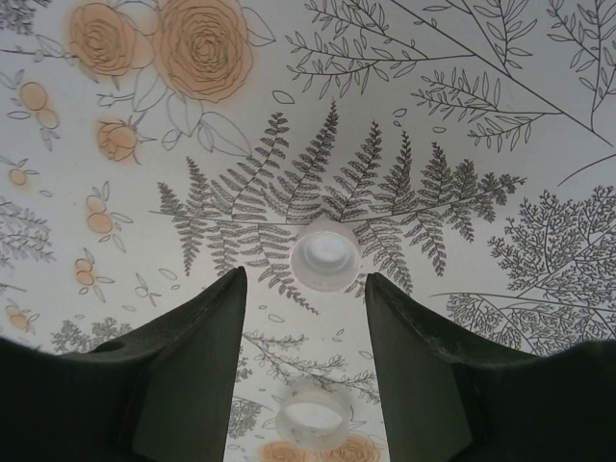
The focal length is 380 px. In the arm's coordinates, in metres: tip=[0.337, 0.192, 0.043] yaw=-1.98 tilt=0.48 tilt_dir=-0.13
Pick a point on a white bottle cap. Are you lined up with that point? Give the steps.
White bottle cap: at (325, 260)
Going straight down, the gripper lands at: (312, 254)
Gap right in the picture ≈ 0.005 m
Gap up in the picture ≈ -0.002 m
Picture right, in the arm's axes = (cos(yaw), sin(yaw)) = (cos(-1.98), sin(-1.98)) = (-0.398, -0.917)
Picture up, in the arm's axes = (-sin(yaw), cos(yaw)) = (0.917, -0.398)
Move = gap right · picture right + gap up · picture up = 0.005 · (-0.398, -0.917) + (-0.002) · (0.917, -0.398) = (-0.004, -0.004) m
New position = tip + move = (0.337, 0.192) + (-0.004, -0.004) = (0.333, 0.188) m
Distance to move = √((-0.004)² + (-0.004)²) = 0.006 m
Lined up (within 0.02 m)? 0.006 < 0.02, so yes
